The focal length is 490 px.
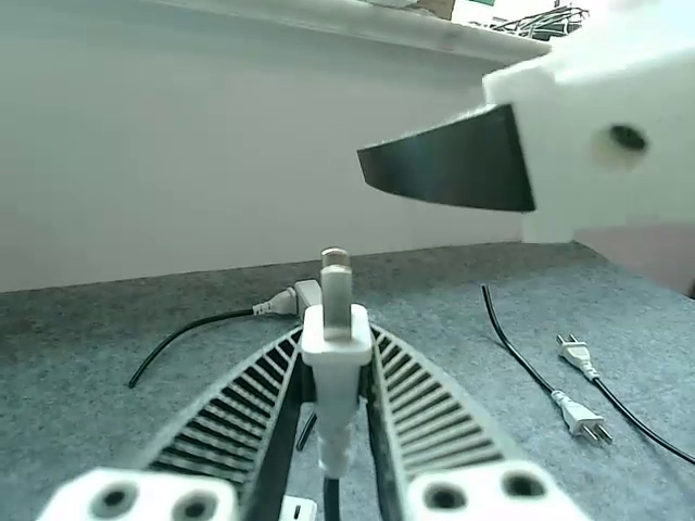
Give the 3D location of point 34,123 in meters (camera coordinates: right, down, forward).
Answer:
(-0.241, -0.105, 0.378)

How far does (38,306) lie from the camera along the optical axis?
39.4 cm

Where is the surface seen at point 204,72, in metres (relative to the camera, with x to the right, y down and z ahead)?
(-0.124, -0.162, 0.425)

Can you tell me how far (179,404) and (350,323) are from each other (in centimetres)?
24.1

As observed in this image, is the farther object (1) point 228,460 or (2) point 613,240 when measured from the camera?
(2) point 613,240

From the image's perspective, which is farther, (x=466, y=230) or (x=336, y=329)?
(x=466, y=230)

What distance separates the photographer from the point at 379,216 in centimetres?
58.1

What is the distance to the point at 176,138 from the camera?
1.428 feet

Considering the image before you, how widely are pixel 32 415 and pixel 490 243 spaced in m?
0.560

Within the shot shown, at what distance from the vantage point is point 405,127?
55.4cm

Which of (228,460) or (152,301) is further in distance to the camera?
(152,301)

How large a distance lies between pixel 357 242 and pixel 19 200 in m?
0.332

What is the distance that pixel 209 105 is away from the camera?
1.440 feet

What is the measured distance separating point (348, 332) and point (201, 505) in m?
0.053

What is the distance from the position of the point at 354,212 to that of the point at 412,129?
114 mm

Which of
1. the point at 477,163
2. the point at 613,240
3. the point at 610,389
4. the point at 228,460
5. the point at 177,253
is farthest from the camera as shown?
the point at 613,240

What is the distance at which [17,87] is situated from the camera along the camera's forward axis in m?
0.363

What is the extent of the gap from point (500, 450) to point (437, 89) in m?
0.529

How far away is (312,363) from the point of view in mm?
114

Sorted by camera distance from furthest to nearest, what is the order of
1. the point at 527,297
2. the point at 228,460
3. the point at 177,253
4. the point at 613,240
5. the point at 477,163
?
the point at 613,240 → the point at 527,297 → the point at 177,253 → the point at 477,163 → the point at 228,460

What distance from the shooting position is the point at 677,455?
336mm

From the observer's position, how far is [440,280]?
546 millimetres

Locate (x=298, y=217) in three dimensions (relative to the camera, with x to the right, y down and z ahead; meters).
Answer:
(-0.054, -0.045, 0.526)
